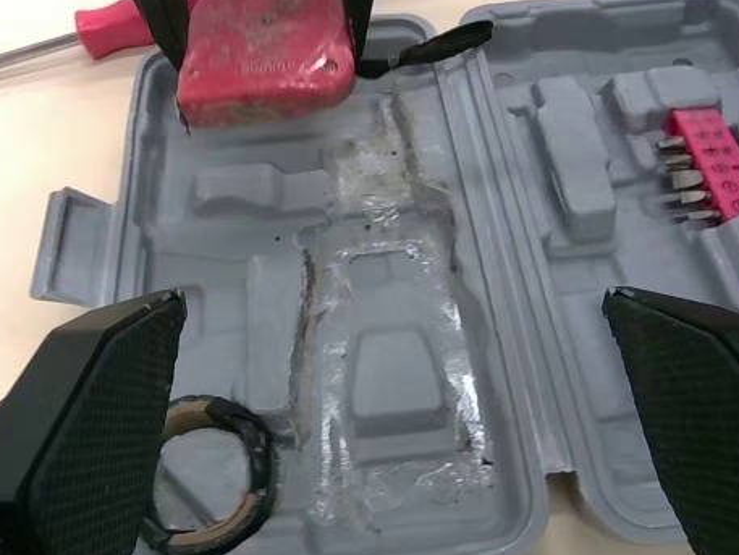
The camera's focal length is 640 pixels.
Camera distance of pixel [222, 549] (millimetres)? Roughly 161 mm
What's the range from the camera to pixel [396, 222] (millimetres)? Roughly 218 mm
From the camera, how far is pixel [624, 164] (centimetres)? Roughly 22.2 cm
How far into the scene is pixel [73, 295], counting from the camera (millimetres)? Roughly 206 mm
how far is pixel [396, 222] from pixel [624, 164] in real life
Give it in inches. Roughly 3.2 in
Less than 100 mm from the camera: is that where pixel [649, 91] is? Nope
